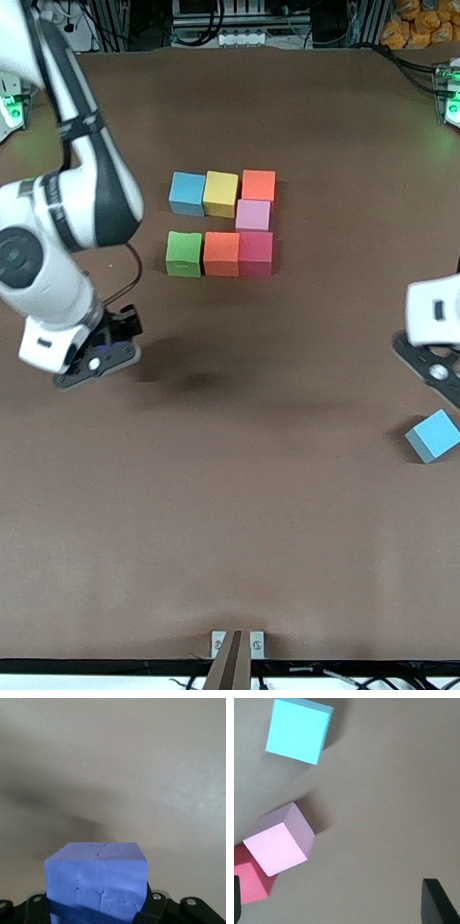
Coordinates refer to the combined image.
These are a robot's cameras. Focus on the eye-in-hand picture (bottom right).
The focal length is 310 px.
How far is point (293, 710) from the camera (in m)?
0.325
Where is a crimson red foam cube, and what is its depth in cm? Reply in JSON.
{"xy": [246, 877], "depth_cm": 40.4}
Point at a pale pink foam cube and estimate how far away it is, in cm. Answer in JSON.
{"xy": [281, 840], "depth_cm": 37.8}
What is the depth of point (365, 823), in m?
0.436
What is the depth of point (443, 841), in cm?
44.2
